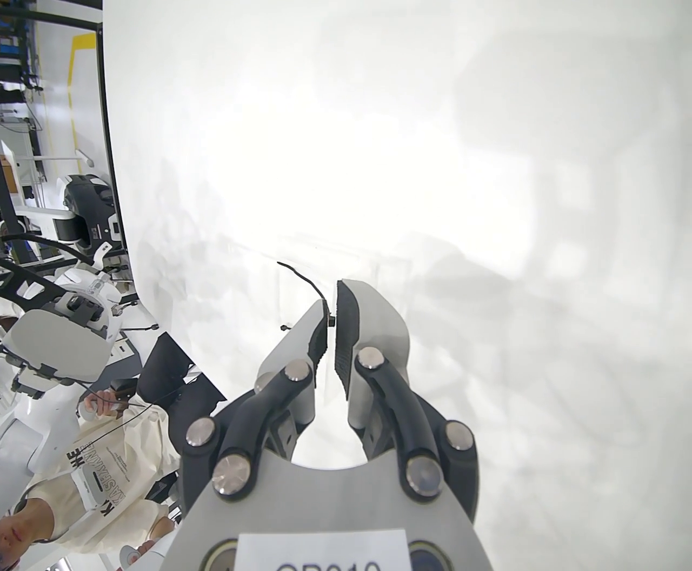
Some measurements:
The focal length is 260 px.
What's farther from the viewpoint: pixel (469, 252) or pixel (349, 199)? Pixel (349, 199).
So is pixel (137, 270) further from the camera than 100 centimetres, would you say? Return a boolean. False
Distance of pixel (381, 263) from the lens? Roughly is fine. 16 centimetres.
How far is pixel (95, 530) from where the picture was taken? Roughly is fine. 75 centimetres.
